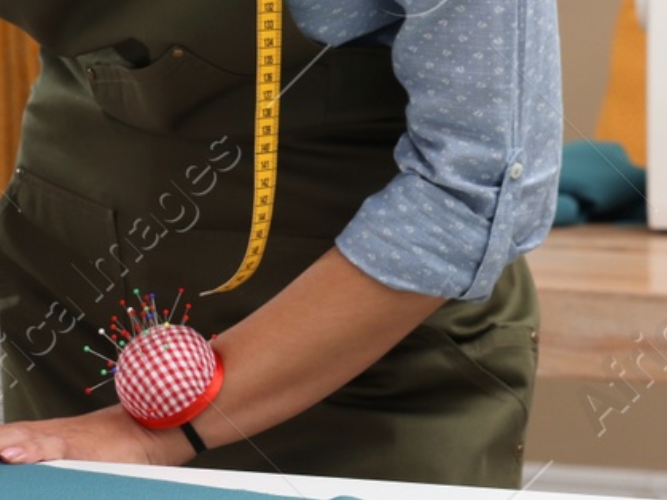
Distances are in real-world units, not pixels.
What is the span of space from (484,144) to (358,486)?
290 millimetres

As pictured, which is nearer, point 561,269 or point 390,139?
point 390,139

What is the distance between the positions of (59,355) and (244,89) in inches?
12.1

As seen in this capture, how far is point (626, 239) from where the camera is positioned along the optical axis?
2.78 meters

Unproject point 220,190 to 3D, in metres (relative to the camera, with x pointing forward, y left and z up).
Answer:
(1.61, 0.09, 0.05)

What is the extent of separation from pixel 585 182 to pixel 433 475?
4.44 feet

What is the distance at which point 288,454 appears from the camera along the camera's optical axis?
162cm

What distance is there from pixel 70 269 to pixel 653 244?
1.22 metres

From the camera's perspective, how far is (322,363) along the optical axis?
149 centimetres

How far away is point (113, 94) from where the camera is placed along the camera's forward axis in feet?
5.33

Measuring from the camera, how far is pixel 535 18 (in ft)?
4.89

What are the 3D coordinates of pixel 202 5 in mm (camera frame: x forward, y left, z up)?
(1515, 99, 184)

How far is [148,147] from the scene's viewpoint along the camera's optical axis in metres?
1.62

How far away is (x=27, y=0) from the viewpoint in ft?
5.12

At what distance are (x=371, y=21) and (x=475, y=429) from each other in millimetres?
347

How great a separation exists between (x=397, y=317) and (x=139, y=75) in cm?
29

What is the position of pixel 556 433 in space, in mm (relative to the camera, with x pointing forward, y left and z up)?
(4684, -505, -422)

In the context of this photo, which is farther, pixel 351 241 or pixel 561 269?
pixel 561 269

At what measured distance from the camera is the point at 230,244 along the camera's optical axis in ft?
5.34

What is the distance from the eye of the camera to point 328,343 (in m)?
1.48
